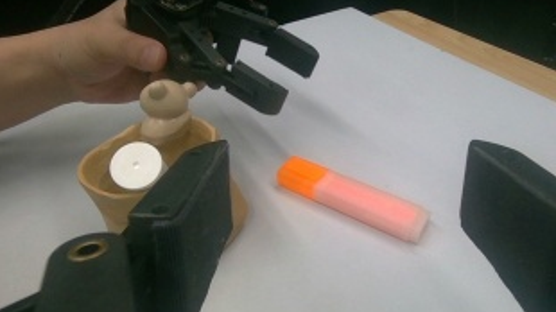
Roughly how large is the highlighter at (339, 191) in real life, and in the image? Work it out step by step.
Real span ≈ 11.1 cm
Edges: (282, 167), (424, 228)
Span in pixels = √((424 - 282)² + (228 - 167)²) = 155 px
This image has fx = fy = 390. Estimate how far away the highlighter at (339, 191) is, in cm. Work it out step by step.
Distance = focal length · real span / span in pixels = 390 · 11.1 / 155 = 27.9 cm
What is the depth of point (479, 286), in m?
0.228
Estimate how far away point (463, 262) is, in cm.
24.1
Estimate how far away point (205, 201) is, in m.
0.078
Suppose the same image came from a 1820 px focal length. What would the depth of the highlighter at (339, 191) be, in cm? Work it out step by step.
Distance = focal length · real span / span in pixels = 1820 · 11.1 / 155 = 130.3 cm
